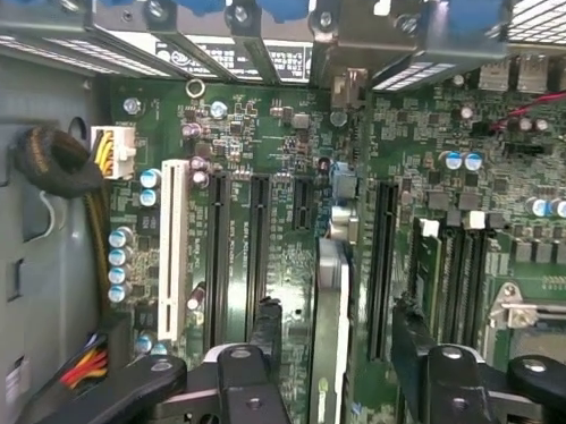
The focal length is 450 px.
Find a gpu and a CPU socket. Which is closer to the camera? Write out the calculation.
Gpu: at (330, 294), depth ~ 15.2 cm
CPU socket: at (551, 315), depth ~ 22.5 cm
Depths: 15.2 < 22.5
Answer: gpu
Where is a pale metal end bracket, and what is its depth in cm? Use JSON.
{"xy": [347, 90], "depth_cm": 15.9}
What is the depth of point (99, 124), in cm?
21.5
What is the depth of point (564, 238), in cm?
22.5
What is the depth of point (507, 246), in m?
0.225
